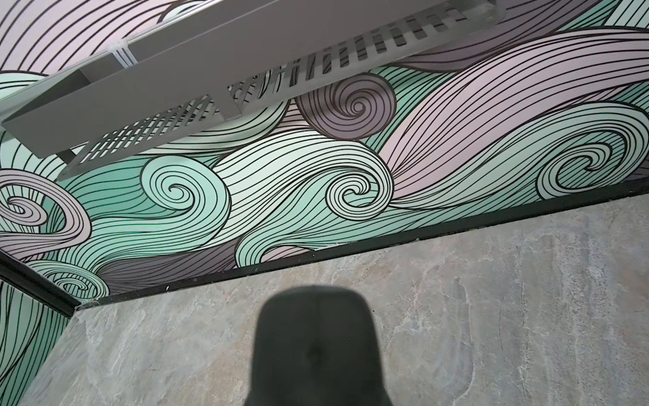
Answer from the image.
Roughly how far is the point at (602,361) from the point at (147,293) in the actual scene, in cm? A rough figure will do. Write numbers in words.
seventy-five centimetres
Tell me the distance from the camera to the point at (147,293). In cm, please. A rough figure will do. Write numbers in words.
sixty-five centimetres
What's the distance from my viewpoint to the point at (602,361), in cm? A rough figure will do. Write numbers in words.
thirty-four centimetres
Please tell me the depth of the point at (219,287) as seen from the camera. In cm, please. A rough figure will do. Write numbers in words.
fifty-eight centimetres
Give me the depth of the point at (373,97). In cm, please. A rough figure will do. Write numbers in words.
forty centimetres
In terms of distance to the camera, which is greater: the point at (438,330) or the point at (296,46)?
the point at (438,330)
